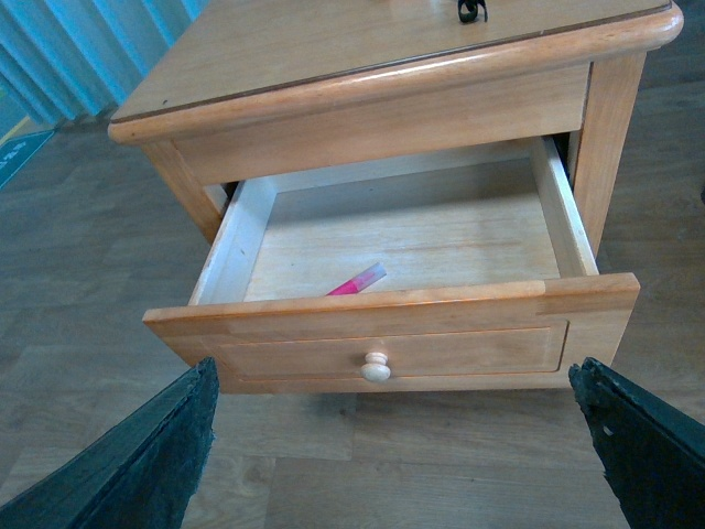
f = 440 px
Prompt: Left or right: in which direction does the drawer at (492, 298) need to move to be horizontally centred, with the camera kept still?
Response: left

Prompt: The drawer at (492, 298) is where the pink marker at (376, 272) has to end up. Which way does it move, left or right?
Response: right

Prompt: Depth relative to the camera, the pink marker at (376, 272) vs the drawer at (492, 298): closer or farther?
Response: farther

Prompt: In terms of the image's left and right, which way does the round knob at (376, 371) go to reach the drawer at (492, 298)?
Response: right

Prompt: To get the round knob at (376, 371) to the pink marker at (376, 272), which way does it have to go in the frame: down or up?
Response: up

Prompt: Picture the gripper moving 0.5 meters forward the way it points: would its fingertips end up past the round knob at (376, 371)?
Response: yes

